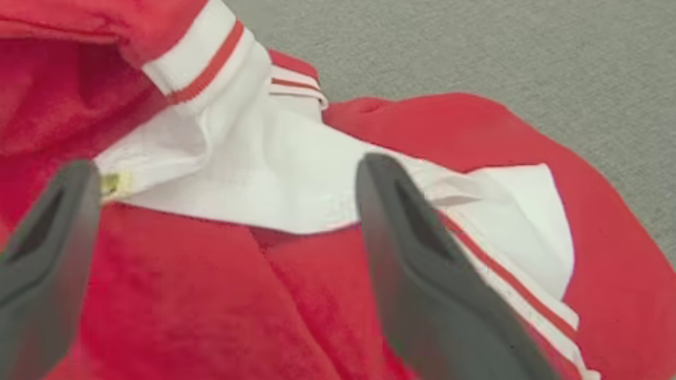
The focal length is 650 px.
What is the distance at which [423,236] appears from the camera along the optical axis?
3.68 inches

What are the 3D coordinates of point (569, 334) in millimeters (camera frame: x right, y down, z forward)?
(69, 44, 217)

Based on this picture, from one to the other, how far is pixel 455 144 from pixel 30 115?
152mm

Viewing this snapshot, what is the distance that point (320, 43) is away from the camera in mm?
379

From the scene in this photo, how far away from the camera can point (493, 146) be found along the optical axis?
0.245 meters

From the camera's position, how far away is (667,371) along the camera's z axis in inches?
9.29

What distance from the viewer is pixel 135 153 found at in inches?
5.91

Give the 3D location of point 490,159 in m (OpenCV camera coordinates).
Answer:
(0.052, -0.011, 0.240)

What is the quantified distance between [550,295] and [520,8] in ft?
0.832

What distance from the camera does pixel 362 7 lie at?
41.0 cm

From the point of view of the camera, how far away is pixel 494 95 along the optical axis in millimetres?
360

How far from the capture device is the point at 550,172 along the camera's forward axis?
245 millimetres

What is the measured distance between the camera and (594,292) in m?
0.233

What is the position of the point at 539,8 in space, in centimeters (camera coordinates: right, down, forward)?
(12.3, -11.4, 42.8)
